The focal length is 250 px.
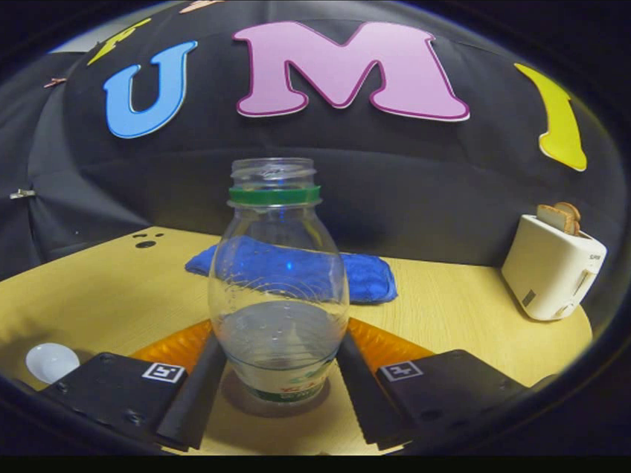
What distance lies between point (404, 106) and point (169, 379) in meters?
0.420

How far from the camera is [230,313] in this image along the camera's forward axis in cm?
9.2

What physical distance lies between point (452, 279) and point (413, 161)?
8.58 inches

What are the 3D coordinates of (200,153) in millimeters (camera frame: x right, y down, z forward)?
(-214, -189, 414)

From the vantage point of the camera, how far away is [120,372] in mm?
54

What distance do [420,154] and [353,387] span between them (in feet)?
1.216

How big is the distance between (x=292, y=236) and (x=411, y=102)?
1.153ft

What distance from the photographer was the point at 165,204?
1.627 ft

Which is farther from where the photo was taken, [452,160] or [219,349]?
[452,160]

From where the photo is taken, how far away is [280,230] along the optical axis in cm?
9.1

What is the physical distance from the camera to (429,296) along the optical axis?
0.305 metres

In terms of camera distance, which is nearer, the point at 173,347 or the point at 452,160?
the point at 173,347

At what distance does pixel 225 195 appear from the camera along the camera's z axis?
0.454 metres

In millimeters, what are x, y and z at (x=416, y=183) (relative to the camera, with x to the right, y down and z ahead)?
(167, -99, 370)

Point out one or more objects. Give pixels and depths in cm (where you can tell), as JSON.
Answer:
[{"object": "white toaster", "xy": [550, 269]}, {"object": "clear water bottle", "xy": [278, 295]}, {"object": "folded blue towel", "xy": [367, 277], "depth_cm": 30.3}]

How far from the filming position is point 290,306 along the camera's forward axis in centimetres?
9.1

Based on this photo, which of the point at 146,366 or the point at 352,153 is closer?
the point at 146,366

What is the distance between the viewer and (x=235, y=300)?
0.296 feet
